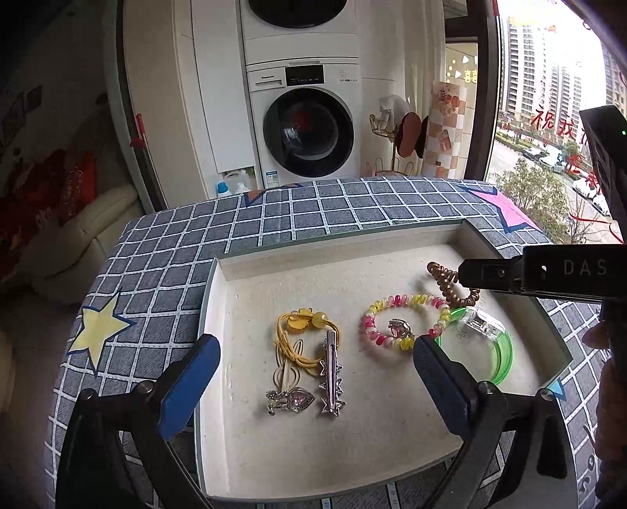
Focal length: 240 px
Estimate depth: pixel column 304, row 471. Answer in cm. Return JSON.

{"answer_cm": 11.5}

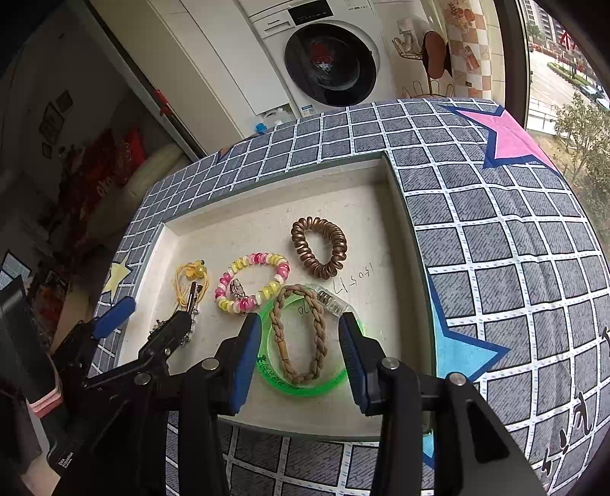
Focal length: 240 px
Estimate depth: pixel column 307, row 69. Answer in cm. Return JSON.

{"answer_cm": 90.7}

